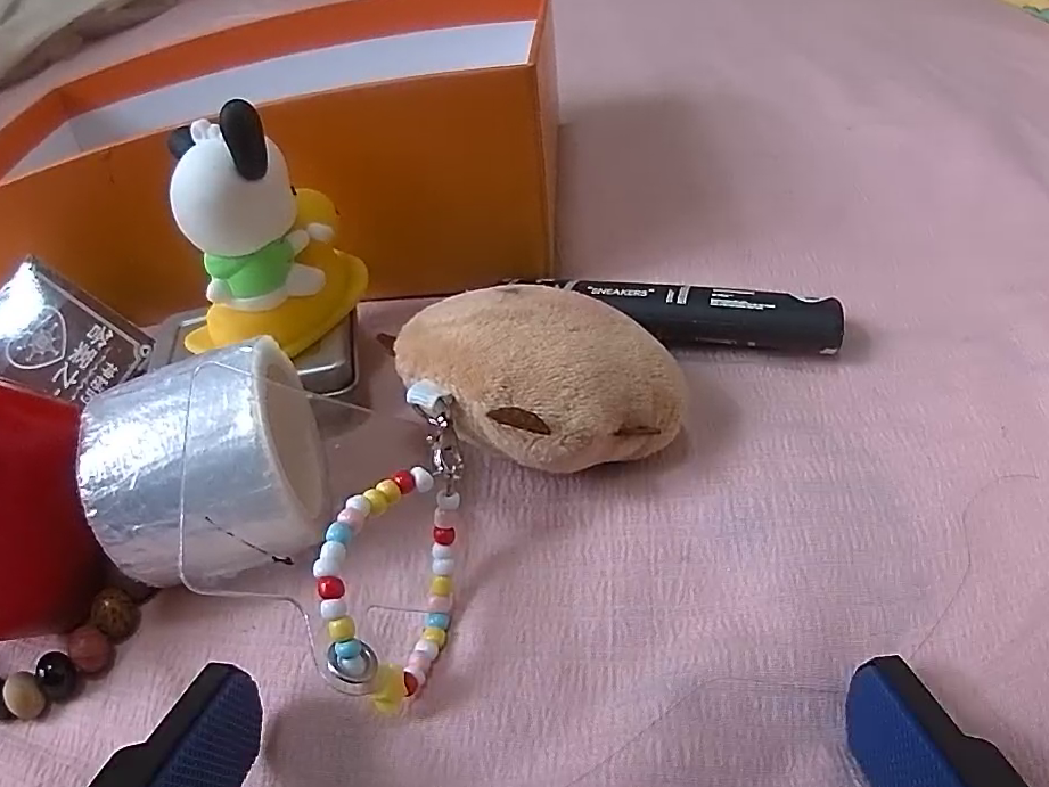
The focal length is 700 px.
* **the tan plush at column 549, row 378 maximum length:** 5.6 centimeters.
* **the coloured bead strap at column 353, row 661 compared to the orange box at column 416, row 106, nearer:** The coloured bead strap.
